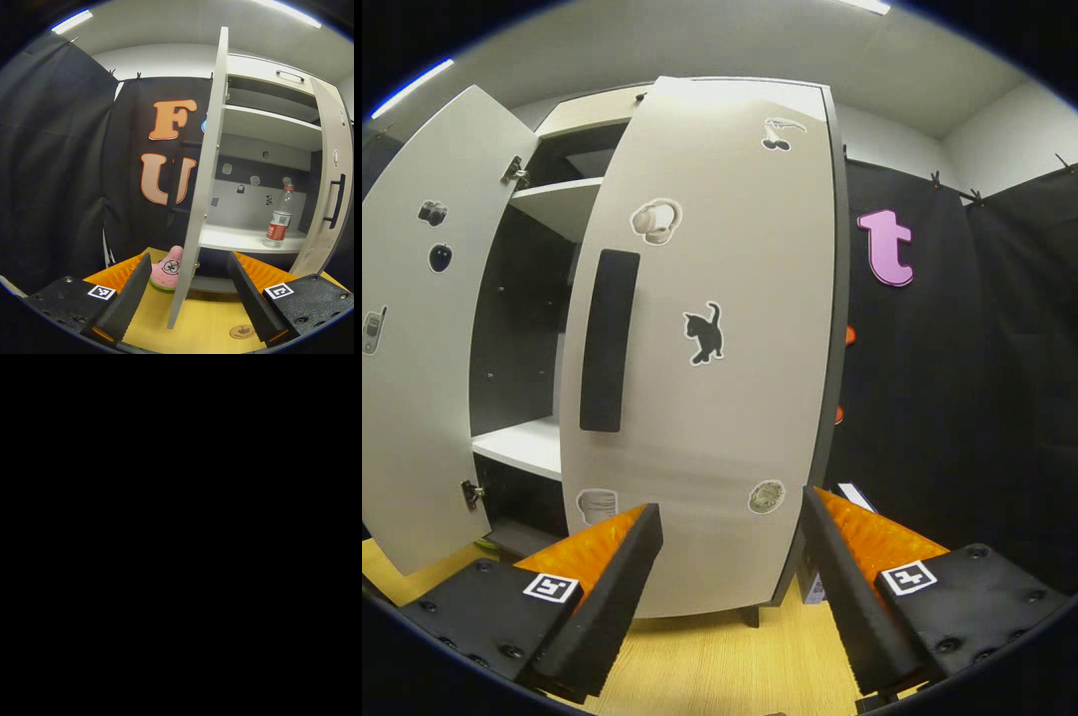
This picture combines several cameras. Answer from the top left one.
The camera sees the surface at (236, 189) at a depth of 648 millimetres.
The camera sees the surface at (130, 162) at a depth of 948 millimetres.
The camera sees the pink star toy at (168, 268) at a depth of 571 millimetres.
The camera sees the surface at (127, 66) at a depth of 964 millimetres.
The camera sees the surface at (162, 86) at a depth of 945 millimetres.
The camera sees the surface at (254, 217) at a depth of 620 millimetres.
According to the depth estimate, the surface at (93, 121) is 768 millimetres from the camera.
